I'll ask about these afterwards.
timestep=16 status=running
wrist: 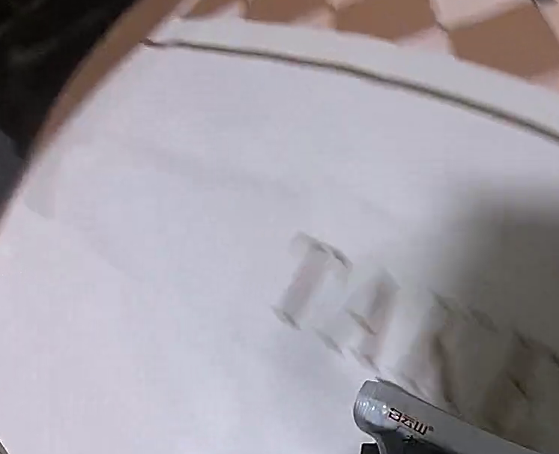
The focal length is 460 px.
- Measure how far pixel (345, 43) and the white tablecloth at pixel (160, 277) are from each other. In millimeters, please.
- The 3D distance between pixel (345, 43) and the white tablecloth at pixel (160, 277) comes to 146 mm.
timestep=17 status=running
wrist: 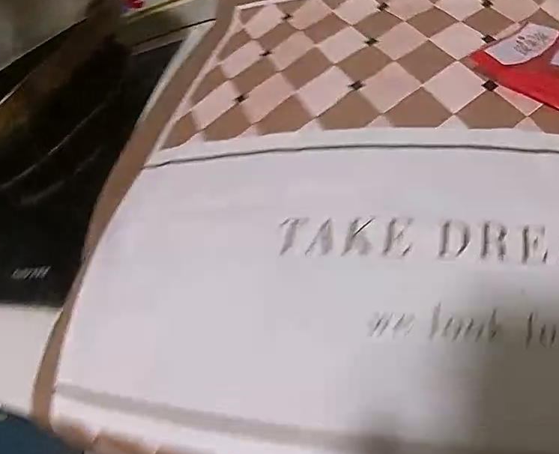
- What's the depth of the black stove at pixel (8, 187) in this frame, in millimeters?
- The picture puts the black stove at pixel (8, 187) at a depth of 498 mm.
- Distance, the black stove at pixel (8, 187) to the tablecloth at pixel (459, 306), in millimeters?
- The distance from the black stove at pixel (8, 187) to the tablecloth at pixel (459, 306) is 516 mm.
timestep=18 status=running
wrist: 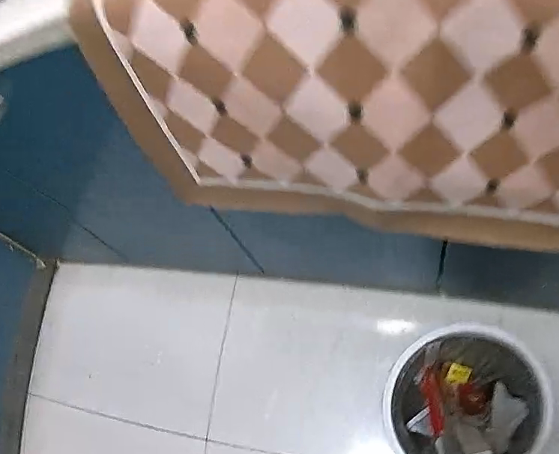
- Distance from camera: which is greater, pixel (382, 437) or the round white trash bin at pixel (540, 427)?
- In this photo, of pixel (382, 437) and the round white trash bin at pixel (540, 427), the more distant one is pixel (382, 437).
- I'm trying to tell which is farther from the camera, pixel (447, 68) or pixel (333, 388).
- Between pixel (333, 388) and pixel (447, 68), the one that lies farther from the camera is pixel (333, 388).
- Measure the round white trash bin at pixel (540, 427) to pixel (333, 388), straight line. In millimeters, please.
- The actual distance between the round white trash bin at pixel (540, 427) and pixel (333, 388) is close to 444 mm.
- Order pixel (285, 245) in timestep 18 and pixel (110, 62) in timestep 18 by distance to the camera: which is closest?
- For pixel (285, 245) in timestep 18 versus pixel (110, 62) in timestep 18, closer to the camera is pixel (110, 62) in timestep 18.
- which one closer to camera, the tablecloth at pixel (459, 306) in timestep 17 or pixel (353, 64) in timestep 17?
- Between the tablecloth at pixel (459, 306) in timestep 17 and pixel (353, 64) in timestep 17, the one that comes first in depth is the tablecloth at pixel (459, 306) in timestep 17.
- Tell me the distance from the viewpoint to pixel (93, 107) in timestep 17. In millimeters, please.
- Judging by eye, pixel (93, 107) in timestep 17 is 487 mm from the camera.
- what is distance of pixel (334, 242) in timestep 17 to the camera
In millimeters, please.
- The range from the camera to pixel (334, 242) in timestep 17 is 321 mm.
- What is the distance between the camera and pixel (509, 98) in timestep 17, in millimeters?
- From where the picture was taken, pixel (509, 98) in timestep 17 is about 357 mm away.
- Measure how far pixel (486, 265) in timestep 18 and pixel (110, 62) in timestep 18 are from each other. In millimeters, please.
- The direct distance between pixel (486, 265) in timestep 18 and pixel (110, 62) in timestep 18 works out to 592 mm.
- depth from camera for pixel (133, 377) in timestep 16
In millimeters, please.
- Seen from the camera, pixel (133, 377) in timestep 16 lies at a depth of 181 mm.
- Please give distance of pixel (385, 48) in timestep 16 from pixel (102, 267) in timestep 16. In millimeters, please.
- The segment joining pixel (385, 48) in timestep 16 and pixel (102, 267) in timestep 16 has a length of 172 mm.
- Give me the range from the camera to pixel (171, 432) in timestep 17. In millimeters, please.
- The range from the camera to pixel (171, 432) in timestep 17 is 280 mm.
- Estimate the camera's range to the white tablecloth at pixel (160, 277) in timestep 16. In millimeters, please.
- The scene depth at the white tablecloth at pixel (160, 277) in timestep 16 is 198 mm.
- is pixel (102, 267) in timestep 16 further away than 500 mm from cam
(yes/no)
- no
